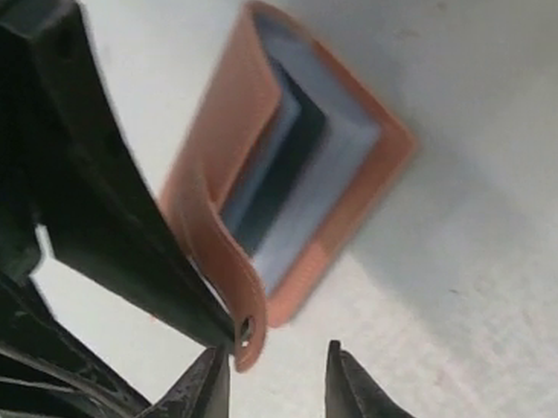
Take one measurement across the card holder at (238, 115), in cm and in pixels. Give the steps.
True span ≈ 7.1 cm
Edges: (188, 136), (340, 249)
Span in pixels = √((340 - 188)² + (249 - 136)²) = 189 px
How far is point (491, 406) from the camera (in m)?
0.23
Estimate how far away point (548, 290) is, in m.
0.20
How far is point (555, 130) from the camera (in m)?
0.19
